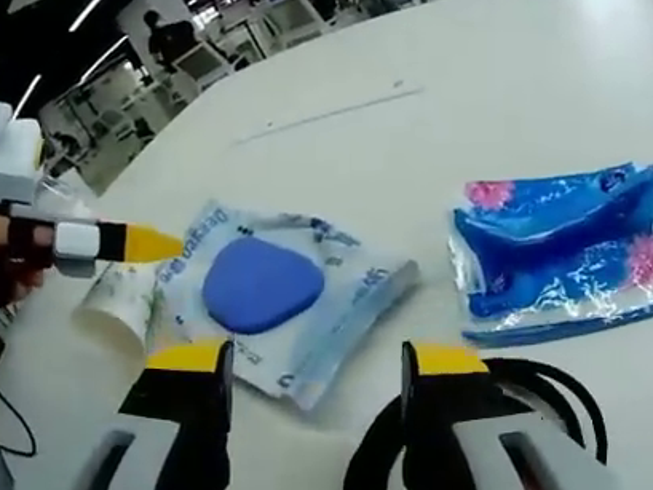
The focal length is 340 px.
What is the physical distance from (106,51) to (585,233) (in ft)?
20.051

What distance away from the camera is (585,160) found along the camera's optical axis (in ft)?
0.609

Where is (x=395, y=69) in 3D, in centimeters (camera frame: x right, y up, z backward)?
(10.3, 25.3, -43.6)

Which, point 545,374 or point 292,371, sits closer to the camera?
point 545,374

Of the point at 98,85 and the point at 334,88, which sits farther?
the point at 98,85

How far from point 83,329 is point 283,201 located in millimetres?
214

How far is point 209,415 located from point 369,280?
13.7cm

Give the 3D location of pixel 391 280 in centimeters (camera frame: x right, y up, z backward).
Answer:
(3.6, -2.0, -18.6)

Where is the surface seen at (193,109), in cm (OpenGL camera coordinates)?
(-38.2, 38.2, -85.7)

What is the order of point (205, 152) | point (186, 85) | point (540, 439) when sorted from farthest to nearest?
point (186, 85) > point (205, 152) > point (540, 439)

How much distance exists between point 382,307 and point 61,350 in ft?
1.245

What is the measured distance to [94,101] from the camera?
410.5 cm

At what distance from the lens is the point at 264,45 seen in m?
3.007

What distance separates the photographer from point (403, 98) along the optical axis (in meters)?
0.360

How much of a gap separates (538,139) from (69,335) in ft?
1.732

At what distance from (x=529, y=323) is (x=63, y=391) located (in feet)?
1.318

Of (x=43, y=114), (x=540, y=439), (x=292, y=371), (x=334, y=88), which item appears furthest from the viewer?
(x=43, y=114)

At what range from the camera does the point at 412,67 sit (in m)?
0.414

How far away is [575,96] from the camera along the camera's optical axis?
23.1cm

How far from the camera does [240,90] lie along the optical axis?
0.761 metres

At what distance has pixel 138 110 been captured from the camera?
11.841 ft

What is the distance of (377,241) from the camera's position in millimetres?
229

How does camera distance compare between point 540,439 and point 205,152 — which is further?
point 205,152
